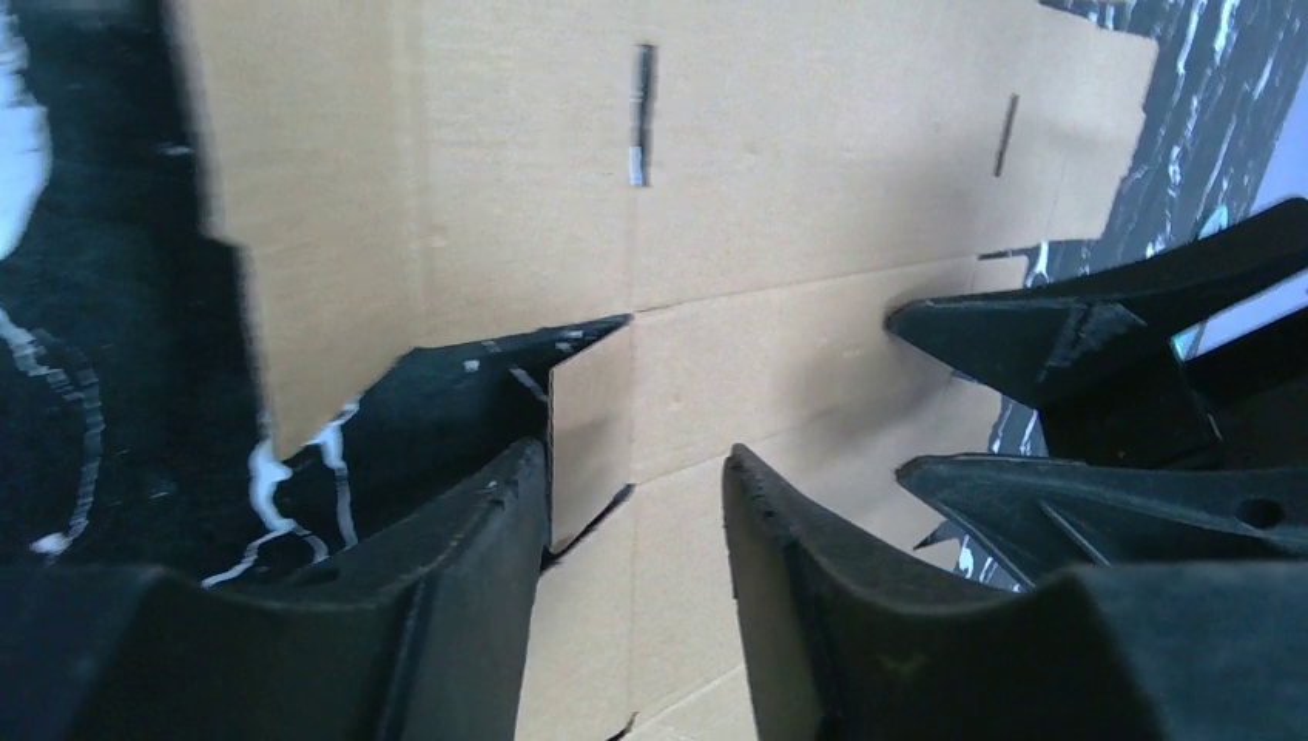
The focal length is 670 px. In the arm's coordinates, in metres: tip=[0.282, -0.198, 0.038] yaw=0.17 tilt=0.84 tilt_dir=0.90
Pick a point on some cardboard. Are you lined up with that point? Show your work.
Cardboard: pixel (892, 138)
Going straight down, the gripper lands at: (579, 426)
Offset right in the image ≈ 0.118 m
Offset up in the image ≈ 0.067 m
Image right, in the arm's axes = (cos(yaw), sin(yaw)) = (cos(0.17), sin(0.17)) = (0.986, 0.169)
Image up, in the arm's axes = (-sin(yaw), cos(yaw)) = (-0.169, 0.986)
Move = offset right · image right + offset up · image up = 0.118 · (0.986, 0.169) + 0.067 · (-0.169, 0.986) = (0.105, 0.086) m
Goal = tip + move = (0.282, -0.198) + (0.105, 0.086) = (0.387, -0.112) m
Distance to move = √(0.105² + 0.086²) = 0.136 m
Lined up (within 0.02 m)? 0.136 ≥ 0.02, so no
